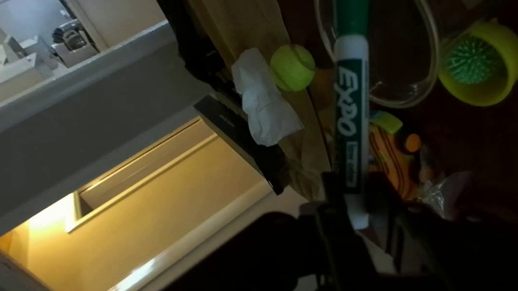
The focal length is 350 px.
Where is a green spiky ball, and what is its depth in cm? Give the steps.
Position in the image: (474, 62)
Edge pixels: (460, 41), (485, 81)
Size in pixels = sqrt((485 - 460)**2 + (81 - 41)**2) = 47 px
True size ~ 3.5 cm
Distance from the camera = focal length * true size / size in pixels = 350 * 3.5 / 47 = 26.1 cm
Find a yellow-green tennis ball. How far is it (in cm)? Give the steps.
Position in the image: (292, 62)
Edge pixels: (292, 44), (292, 90)
Size in pixels = 90 - 44 = 46 px
True size ~ 6.1 cm
Distance from the camera = focal length * true size / size in pixels = 350 * 6.1 / 46 = 46.4 cm
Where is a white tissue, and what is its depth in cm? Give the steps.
Position in the image: (275, 123)
Edge pixels: (236, 60), (282, 138)
Size in pixels = sqrt((282 - 236)**2 + (138 - 60)**2) = 91 px
True size ~ 16.0 cm
Distance from the camera = focal length * true size / size in pixels = 350 * 16.0 / 91 = 61.5 cm
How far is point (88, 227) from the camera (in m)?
3.174
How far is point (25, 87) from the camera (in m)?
2.554
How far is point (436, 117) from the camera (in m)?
0.368
